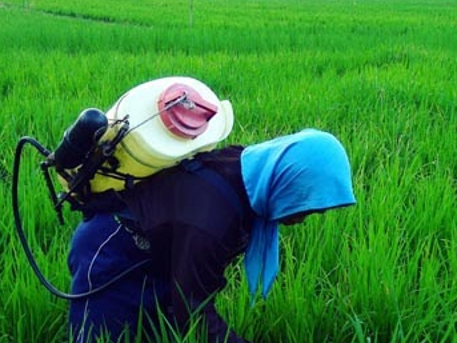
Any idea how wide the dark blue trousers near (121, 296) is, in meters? 0.361 m.
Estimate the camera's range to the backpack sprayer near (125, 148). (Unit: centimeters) 243.6 cm.
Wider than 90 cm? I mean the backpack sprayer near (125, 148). Nope.
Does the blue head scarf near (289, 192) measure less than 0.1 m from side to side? Nope.
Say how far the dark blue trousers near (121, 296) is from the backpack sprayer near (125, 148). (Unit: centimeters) 46.8 cm.
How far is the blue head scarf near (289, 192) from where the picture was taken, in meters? 2.448 m.
